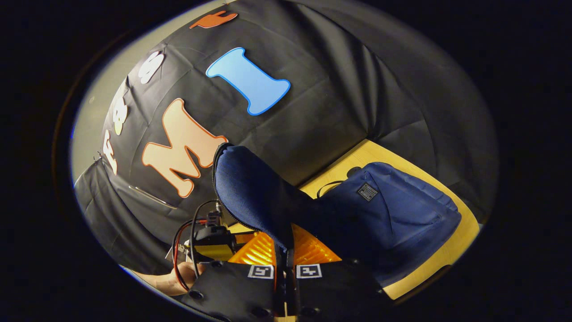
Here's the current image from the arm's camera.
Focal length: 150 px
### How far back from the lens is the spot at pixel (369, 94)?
39.6 centimetres

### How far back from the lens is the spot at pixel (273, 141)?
45.7 centimetres

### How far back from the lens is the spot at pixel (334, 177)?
46.2 centimetres

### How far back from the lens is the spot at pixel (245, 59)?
32.8 centimetres

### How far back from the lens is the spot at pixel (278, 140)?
45.5 centimetres

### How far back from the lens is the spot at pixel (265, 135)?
44.4 centimetres

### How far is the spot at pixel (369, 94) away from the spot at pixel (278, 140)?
38.6 centimetres

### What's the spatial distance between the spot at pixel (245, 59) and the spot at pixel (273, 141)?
34.1 centimetres

